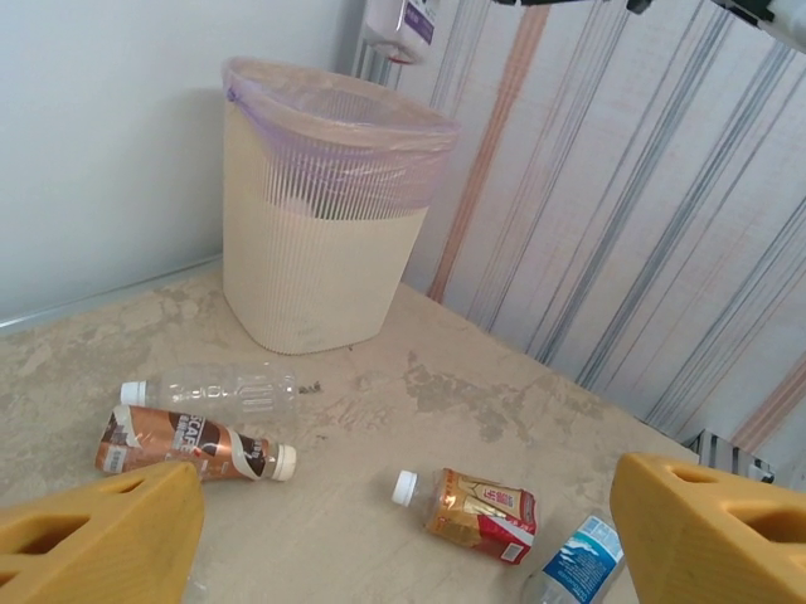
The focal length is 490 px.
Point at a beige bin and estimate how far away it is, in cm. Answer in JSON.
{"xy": [334, 160], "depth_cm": 47.3}
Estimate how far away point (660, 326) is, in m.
0.714
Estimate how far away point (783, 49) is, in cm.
55.7
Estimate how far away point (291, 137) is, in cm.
46.1
